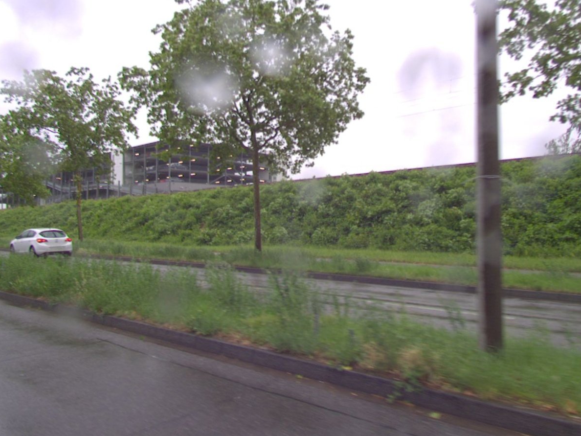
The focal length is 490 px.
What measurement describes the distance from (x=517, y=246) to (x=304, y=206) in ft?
57.2

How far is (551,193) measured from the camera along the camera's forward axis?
2582cm

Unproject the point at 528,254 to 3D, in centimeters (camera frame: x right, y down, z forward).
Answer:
(1094, 164, 2228)

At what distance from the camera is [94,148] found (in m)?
31.9

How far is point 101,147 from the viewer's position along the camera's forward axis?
105 ft

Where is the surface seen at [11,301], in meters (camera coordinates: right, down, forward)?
(-5.45, 1.58, 9.64)

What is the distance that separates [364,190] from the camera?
36598 millimetres

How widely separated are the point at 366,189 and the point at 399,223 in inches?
234

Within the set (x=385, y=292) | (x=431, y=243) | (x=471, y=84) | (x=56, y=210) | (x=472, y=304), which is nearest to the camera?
(x=471, y=84)

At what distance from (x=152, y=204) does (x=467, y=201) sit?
3633 centimetres

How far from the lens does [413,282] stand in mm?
12638

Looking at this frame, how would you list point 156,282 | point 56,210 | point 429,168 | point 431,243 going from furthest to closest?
point 56,210
point 429,168
point 431,243
point 156,282

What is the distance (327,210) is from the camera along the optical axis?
35223 mm

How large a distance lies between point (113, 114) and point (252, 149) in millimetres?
14664

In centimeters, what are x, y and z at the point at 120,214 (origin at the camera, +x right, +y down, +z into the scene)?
(-1979, -44, 5713)

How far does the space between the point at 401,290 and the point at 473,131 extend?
29.0 feet

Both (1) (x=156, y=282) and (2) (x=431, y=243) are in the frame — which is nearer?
(1) (x=156, y=282)

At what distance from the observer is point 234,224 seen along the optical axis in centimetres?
4130

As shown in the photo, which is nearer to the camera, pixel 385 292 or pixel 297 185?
pixel 385 292

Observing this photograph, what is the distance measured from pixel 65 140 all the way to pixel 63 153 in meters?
3.91

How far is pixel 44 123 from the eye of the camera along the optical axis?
1124 inches

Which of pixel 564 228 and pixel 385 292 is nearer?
pixel 385 292

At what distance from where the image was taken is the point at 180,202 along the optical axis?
168 feet
